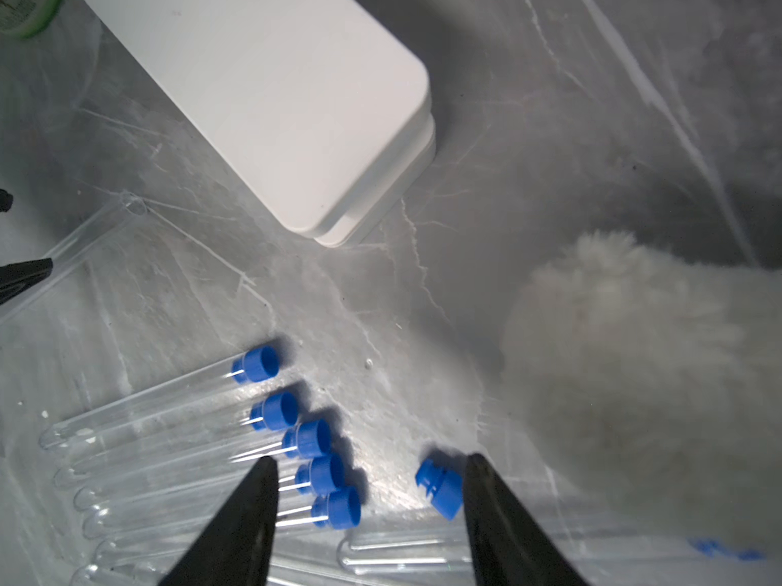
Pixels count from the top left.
how much left or right till im lined up with the blue stopper seen at column 441, row 481
Give it in centimeters. Return JSON. Count right as positive.
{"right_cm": 3.3}
Would you say the white rounded-corner plastic box seen at column 302, row 90 is left or right of the gripper? Return JSON.
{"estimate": "left"}
The gripper needs to line up with the tube seen at column 251, row 367; what side-to-side move does that take? Give it in centimeters. Return JSON. Use signs: + is right.
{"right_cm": -5.3}
distance camera the tube seen at column 251, row 367
Give it in centimeters. Return JSON.
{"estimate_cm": 16.4}
